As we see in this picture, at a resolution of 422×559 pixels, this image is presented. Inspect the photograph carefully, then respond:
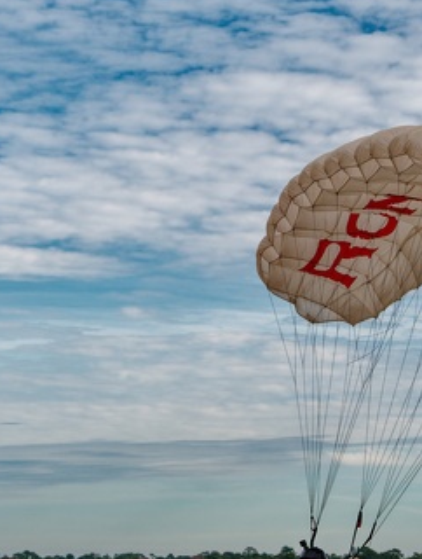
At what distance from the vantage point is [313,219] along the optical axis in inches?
743

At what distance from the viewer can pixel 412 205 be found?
60.6ft

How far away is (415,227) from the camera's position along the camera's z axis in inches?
743

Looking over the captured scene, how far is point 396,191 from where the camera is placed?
17900mm

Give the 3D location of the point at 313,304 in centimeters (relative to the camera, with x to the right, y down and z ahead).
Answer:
(174, 43, 2035)

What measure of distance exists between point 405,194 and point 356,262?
1879mm

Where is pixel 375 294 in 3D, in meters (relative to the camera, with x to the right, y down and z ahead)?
(2.74, 0.25, 19.85)

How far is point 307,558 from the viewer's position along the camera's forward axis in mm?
15878

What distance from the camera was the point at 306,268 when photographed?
19782mm

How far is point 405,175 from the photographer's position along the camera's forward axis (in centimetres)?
1700

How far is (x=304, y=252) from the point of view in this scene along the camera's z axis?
19.6m

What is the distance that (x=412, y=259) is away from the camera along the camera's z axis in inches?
767

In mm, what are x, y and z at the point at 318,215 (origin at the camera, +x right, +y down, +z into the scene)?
(1693, -1004, 18845)
